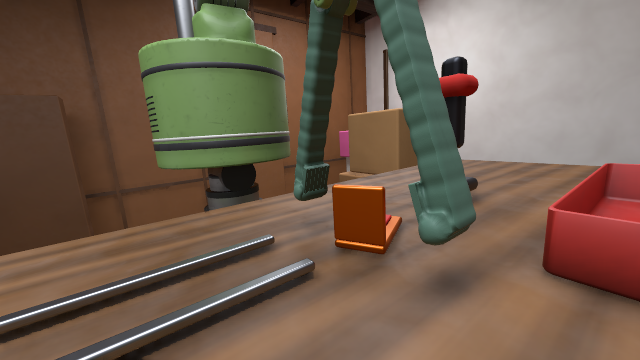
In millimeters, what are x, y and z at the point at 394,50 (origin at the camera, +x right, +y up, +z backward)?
(50, 86, -172)

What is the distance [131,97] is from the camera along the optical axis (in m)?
2.34

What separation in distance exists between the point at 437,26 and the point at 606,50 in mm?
1558

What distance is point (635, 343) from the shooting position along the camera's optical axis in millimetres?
129

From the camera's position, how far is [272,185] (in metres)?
3.24

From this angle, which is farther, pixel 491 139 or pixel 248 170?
pixel 491 139

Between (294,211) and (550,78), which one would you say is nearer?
(294,211)

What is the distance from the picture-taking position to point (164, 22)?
242.3 cm

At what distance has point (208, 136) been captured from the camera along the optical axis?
0.54 metres

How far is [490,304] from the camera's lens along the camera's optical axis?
0.16 meters

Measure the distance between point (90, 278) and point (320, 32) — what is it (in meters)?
0.29

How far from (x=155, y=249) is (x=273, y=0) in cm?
352.1

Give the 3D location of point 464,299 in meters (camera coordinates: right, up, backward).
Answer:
(0.094, -0.078, -0.169)

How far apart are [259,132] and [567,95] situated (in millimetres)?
2943

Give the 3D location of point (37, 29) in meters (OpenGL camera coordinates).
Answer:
(-2.135, 1.137, -1.956)

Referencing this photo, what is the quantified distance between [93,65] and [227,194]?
2427mm

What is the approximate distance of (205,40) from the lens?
0.51 meters

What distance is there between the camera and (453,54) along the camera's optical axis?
9.773 ft

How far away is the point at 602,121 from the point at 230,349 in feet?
10.39

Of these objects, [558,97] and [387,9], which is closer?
[387,9]

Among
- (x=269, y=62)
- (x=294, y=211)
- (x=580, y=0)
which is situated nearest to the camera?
(x=294, y=211)

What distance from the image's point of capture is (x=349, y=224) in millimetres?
242

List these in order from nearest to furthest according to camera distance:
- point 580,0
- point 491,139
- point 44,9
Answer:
1. point 44,9
2. point 580,0
3. point 491,139
